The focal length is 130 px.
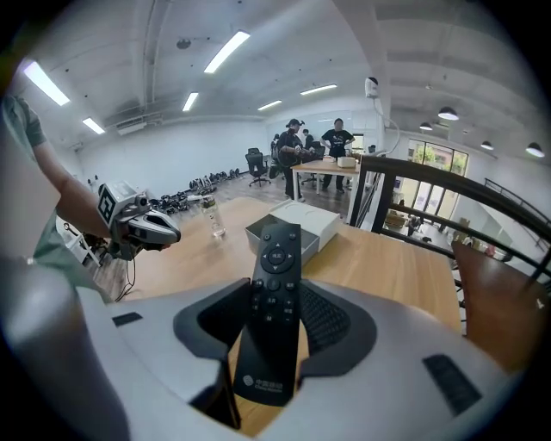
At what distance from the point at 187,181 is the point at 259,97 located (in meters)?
4.672

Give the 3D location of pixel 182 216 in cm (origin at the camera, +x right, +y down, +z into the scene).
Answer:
(-218.1, -0.9, 260.8)

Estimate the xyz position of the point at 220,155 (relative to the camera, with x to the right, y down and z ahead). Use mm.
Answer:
(-2404, -2663, 5041)

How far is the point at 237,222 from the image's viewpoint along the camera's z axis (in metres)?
0.619

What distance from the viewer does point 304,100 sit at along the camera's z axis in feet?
13.330

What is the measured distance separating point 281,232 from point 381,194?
751 millimetres

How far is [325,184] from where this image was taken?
3.151m

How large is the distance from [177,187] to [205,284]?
17.823 feet

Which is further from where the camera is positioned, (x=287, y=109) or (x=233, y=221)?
(x=287, y=109)

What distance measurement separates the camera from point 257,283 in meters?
0.100

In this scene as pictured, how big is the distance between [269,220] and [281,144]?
1.985 metres

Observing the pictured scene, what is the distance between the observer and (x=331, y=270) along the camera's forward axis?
337 millimetres

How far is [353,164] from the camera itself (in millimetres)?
1514

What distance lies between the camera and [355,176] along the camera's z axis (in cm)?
138.4

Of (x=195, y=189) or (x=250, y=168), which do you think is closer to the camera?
(x=250, y=168)

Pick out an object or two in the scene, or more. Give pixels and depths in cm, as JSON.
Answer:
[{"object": "black remote control", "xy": [278, 251], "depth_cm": 11.3}]

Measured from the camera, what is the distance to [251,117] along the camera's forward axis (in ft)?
16.724

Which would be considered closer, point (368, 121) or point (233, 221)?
point (233, 221)
